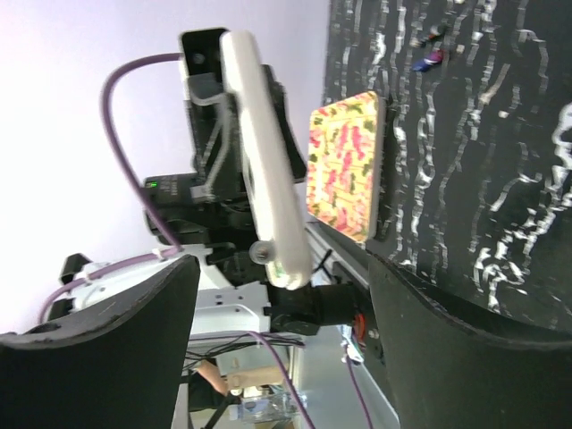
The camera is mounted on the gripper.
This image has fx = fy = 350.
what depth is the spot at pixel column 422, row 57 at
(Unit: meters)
Approximately 0.388m.

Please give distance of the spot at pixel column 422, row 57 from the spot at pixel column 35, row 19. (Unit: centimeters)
Around 66.2cm, point to point.

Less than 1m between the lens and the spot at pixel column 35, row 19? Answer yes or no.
Yes

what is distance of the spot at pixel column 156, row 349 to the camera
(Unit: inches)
The depth is 3.9in.

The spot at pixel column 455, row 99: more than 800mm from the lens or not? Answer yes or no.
No

